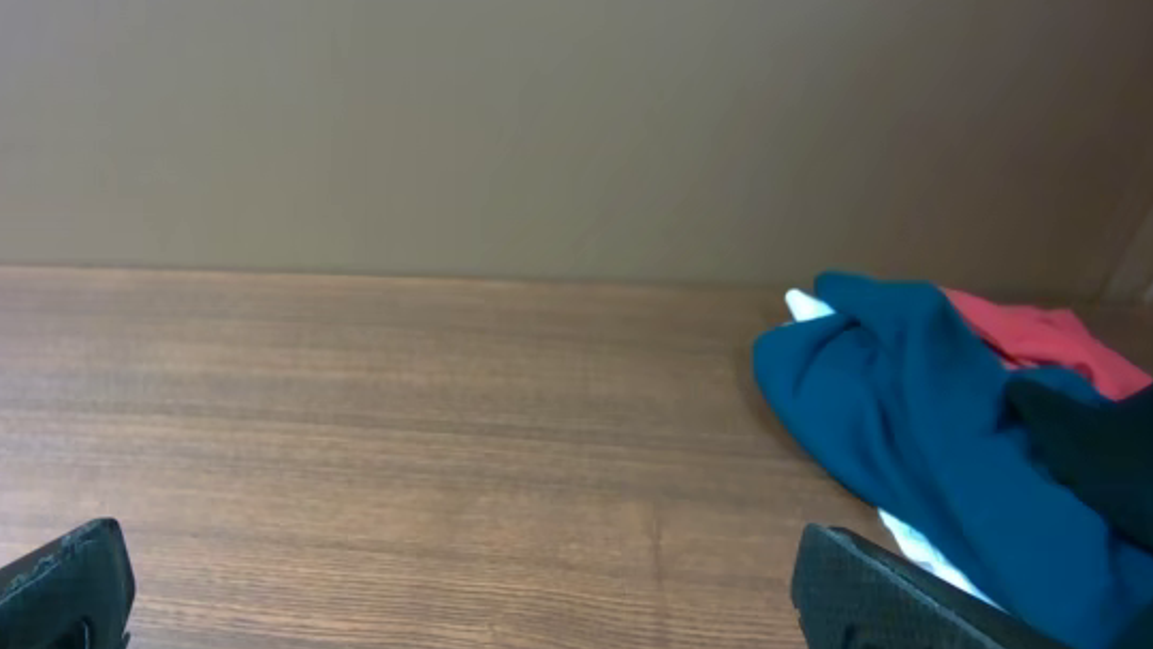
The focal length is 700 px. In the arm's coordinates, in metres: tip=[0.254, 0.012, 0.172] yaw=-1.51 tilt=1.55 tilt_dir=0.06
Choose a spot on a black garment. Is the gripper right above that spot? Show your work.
Black garment: at (1098, 445)
Going straight down, the gripper lands: below the picture
Offset right in the picture ≈ 0.298 m
Offset up in the picture ≈ 0.199 m
Picture right, in the arm's axes = (cos(yaw), sin(yaw)) = (cos(-1.51), sin(-1.51)) = (0.061, -0.998)
Picture up, in the arm's axes = (-sin(yaw), cos(yaw)) = (0.998, 0.061)
Move = offset right * picture right + offset up * picture up = 0.298 * (0.061, -0.998) + 0.199 * (0.998, 0.061) = (0.217, -0.285) m
Target = tip + move = (0.254, 0.012) + (0.217, -0.285) = (0.471, -0.273) m
Length of the move = sqrt(0.217^2 + (-0.285)^2) = 0.358 m
Lined up (within 0.02 m)? 0.358 >= 0.02, so no
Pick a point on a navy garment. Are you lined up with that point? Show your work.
Navy garment: at (880, 378)
Going straight down, the gripper lands: below the picture
Offset right in the picture ≈ 0.233 m
Offset up in the picture ≈ 0.273 m
Picture right, in the arm's axes = (cos(yaw), sin(yaw)) = (cos(-1.51), sin(-1.51)) = (0.061, -0.998)
Picture up, in the arm's axes = (-sin(yaw), cos(yaw)) = (0.998, 0.061)
Move = offset right * picture right + offset up * picture up = 0.233 * (0.061, -0.998) + 0.273 * (0.998, 0.061) = (0.287, -0.216) m
Target = tip + move = (0.254, 0.012) + (0.287, -0.216) = (0.541, -0.204) m
Length of the move = sqrt(0.287^2 + (-0.216)^2) = 0.359 m
Lined up (within 0.02 m)? 0.359 >= 0.02, so no
